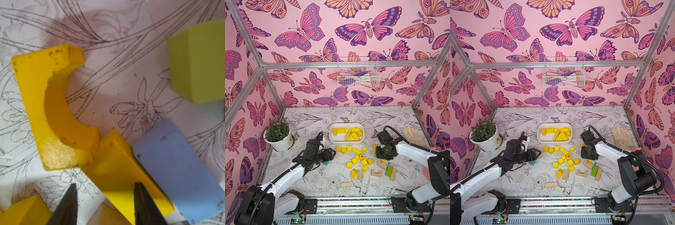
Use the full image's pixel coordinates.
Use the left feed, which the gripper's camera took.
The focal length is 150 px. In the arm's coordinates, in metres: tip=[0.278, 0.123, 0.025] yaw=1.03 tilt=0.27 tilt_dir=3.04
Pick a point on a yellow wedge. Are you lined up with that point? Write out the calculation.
Yellow wedge: at (126, 174)
Where the gripper would land: (106, 188)
Offset right in the picture ~ 0.012 m
Offset up in the picture ~ 0.011 m
Picture right, in the arm's axes = (cos(yaw), sin(yaw)) = (cos(1.03), sin(1.03)) = (0.515, 0.857)
Picture up, in the arm's axes = (-sin(yaw), cos(yaw)) = (-0.857, 0.515)
Move = offset right * picture right + offset up * picture up = 0.012 * (0.515, 0.857) + 0.011 * (-0.857, 0.515) = (-0.003, 0.016) m
Target = tip + move = (0.278, 0.123) + (-0.003, 0.016) = (0.275, 0.139) m
Length of the move = sqrt((-0.003)**2 + 0.016**2) = 0.016 m
Lined up (within 0.02 m)? 0.016 < 0.02, so yes
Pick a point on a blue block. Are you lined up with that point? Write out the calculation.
Blue block: at (181, 172)
Where the gripper would land: (106, 188)
Offset right in the picture ~ 0.044 m
Offset up in the picture ~ 0.014 m
Picture right, in the arm's axes = (cos(yaw), sin(yaw)) = (cos(1.03), sin(1.03)) = (0.515, 0.857)
Picture up, in the arm's axes = (-sin(yaw), cos(yaw)) = (-0.857, 0.515)
Move = offset right * picture right + offset up * picture up = 0.044 * (0.515, 0.857) + 0.014 * (-0.857, 0.515) = (0.011, 0.045) m
Target = tip + move = (0.278, 0.123) + (0.011, 0.045) = (0.289, 0.168) m
Length of the move = sqrt(0.011**2 + 0.045**2) = 0.046 m
Lined up (within 0.02 m)? 0.046 >= 0.02, so no
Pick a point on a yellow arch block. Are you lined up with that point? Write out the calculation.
Yellow arch block: at (53, 108)
Where the gripper would land: (106, 188)
Offset right in the picture ~ -0.029 m
Offset up in the picture ~ 0.050 m
Picture right, in the arm's axes = (cos(yaw), sin(yaw)) = (cos(1.03), sin(1.03)) = (0.515, 0.857)
Picture up, in the arm's axes = (-sin(yaw), cos(yaw)) = (-0.857, 0.515)
Move = offset right * picture right + offset up * picture up = -0.029 * (0.515, 0.857) + 0.050 * (-0.857, 0.515) = (-0.058, 0.001) m
Target = tip + move = (0.278, 0.123) + (-0.058, 0.001) = (0.220, 0.124) m
Length of the move = sqrt((-0.058)**2 + 0.001**2) = 0.058 m
Lined up (within 0.02 m)? 0.058 >= 0.02, so no
